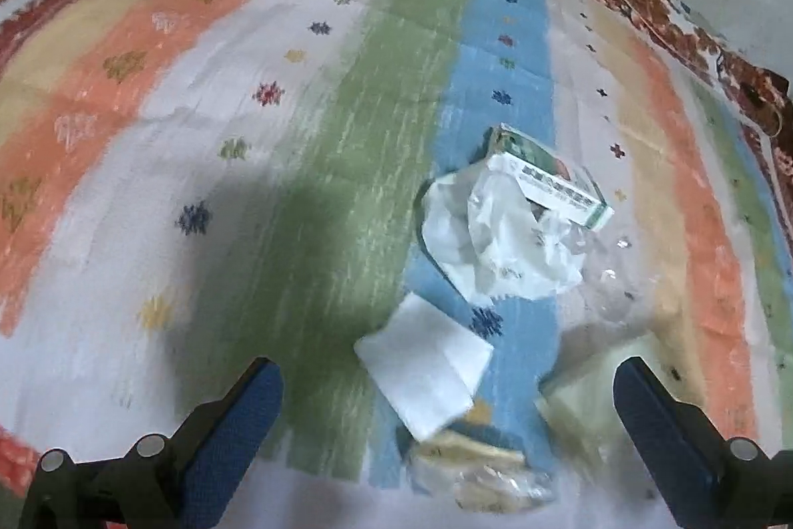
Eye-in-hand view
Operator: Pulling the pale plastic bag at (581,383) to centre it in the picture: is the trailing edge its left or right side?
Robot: Right.
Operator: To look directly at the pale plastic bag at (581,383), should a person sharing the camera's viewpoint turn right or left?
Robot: Right.
